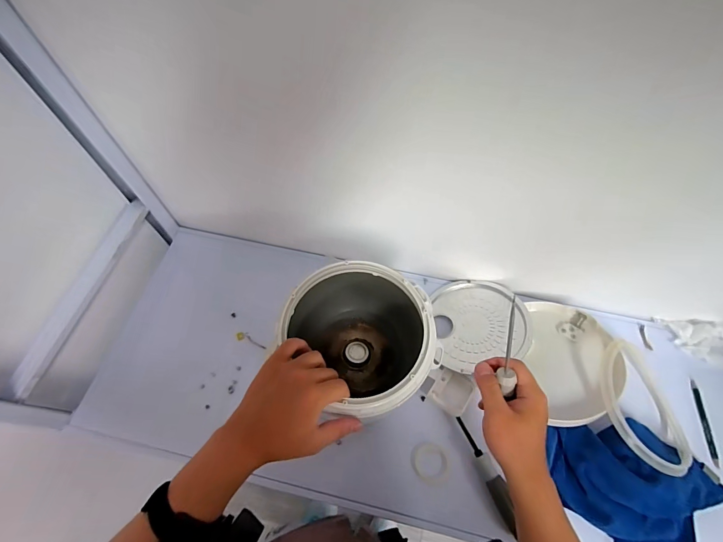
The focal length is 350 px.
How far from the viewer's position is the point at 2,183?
0.456 metres

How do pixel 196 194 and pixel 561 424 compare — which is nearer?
pixel 561 424

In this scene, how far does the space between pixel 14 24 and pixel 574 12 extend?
823 mm

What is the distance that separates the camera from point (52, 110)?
0.477 meters

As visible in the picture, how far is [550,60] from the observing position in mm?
676

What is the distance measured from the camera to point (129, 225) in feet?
2.136

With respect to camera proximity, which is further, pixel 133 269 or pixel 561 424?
pixel 133 269

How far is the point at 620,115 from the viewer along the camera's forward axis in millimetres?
629

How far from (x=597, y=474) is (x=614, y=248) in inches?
16.17

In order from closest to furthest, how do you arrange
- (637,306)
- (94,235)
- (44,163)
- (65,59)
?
(65,59), (44,163), (94,235), (637,306)

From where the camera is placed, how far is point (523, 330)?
59.7cm

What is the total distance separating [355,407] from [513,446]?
173 mm

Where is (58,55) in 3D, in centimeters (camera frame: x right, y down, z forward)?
(-37.8, -26.9, 44.2)

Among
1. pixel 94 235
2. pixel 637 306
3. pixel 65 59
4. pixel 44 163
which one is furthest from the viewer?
pixel 637 306

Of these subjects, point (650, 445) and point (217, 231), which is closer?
point (650, 445)

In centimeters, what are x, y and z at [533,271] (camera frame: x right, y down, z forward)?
(37.7, 0.0, 77.7)

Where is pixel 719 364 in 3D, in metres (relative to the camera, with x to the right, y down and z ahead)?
(0.639, 0.168, 0.633)

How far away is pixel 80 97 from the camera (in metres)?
0.484

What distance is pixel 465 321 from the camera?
641mm

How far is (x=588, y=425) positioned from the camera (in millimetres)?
550

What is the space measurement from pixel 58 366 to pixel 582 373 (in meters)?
0.866

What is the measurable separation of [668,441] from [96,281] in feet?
3.164

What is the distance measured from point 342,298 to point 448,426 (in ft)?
0.871
